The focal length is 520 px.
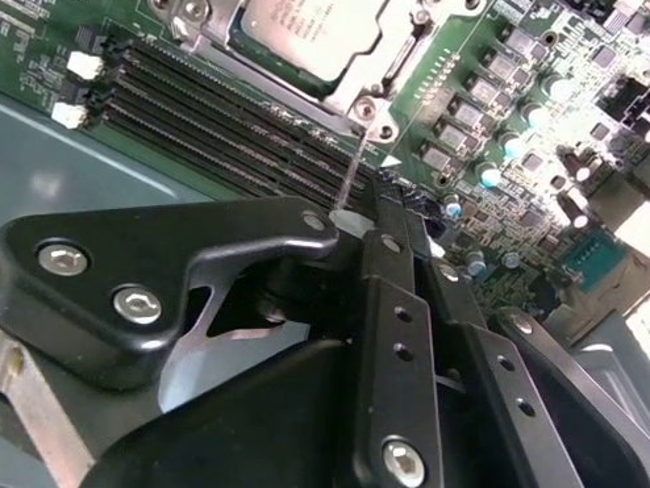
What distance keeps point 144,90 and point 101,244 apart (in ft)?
0.45

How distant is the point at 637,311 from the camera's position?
20.0 cm

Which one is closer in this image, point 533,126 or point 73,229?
point 73,229

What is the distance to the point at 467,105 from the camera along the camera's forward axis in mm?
192

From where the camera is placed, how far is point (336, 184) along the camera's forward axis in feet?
0.71

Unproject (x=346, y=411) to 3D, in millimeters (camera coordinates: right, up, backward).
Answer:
(3, -23, -71)

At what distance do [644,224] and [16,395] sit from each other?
0.20m

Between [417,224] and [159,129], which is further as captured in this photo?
[159,129]

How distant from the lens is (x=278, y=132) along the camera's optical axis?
207 mm

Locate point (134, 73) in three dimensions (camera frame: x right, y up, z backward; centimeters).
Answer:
(-7.0, 6.3, -19.4)

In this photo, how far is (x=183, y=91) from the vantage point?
0.20 m

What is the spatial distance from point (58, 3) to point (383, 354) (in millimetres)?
182

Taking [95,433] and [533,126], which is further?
[533,126]

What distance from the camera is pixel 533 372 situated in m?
0.10

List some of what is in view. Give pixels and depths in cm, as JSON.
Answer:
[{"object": "thin metal rod", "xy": [355, 161], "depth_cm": 21.1}, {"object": "cpu", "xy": [319, 3], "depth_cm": 17.6}, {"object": "green motherboard", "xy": [561, 101], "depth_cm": 19.0}]

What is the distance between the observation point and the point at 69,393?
6.9cm

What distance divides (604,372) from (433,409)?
14.7 centimetres

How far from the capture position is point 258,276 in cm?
10.7
